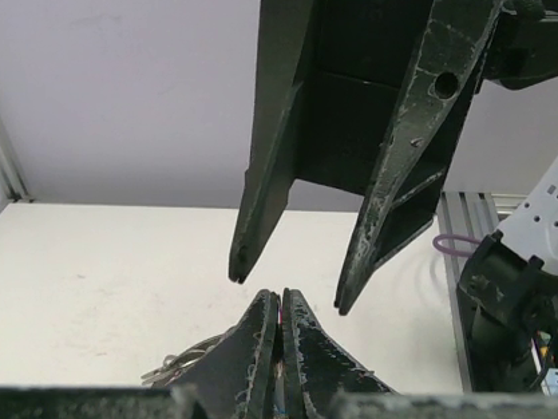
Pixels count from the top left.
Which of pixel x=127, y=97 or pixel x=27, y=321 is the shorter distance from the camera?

pixel x=27, y=321

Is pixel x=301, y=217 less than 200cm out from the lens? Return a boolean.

true

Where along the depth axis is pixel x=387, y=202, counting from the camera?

16.7cm

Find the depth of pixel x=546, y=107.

73.1cm

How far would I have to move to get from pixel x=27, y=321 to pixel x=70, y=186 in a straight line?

31.7cm

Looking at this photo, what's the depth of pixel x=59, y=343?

63.5cm

